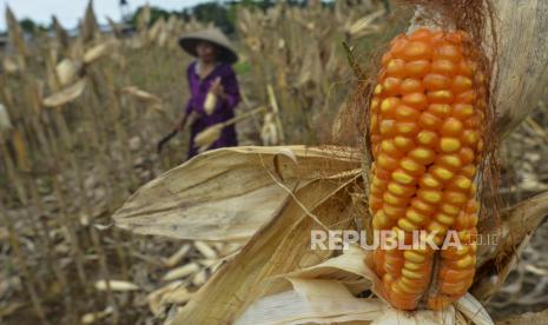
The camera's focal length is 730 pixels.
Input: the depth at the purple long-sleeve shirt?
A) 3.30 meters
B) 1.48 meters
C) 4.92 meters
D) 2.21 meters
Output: C) 4.92 meters
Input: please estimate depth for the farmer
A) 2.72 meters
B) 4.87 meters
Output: B) 4.87 meters
